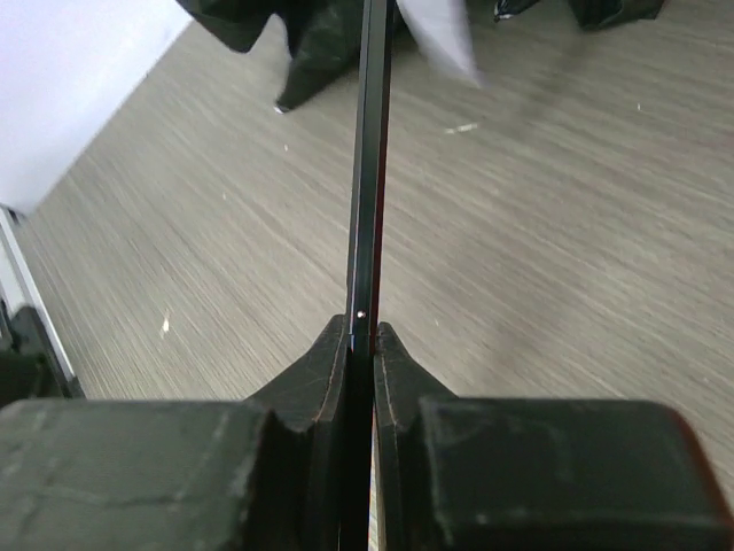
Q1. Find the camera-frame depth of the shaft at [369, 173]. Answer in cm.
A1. 11.6 cm

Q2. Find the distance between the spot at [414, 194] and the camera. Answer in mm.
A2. 325 mm

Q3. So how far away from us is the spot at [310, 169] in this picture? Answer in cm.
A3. 37.9 cm

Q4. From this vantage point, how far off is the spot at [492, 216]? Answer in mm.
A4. 294 mm

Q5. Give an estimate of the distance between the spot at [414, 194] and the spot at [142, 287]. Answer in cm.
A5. 26.8 cm

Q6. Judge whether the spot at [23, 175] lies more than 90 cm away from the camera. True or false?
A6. False

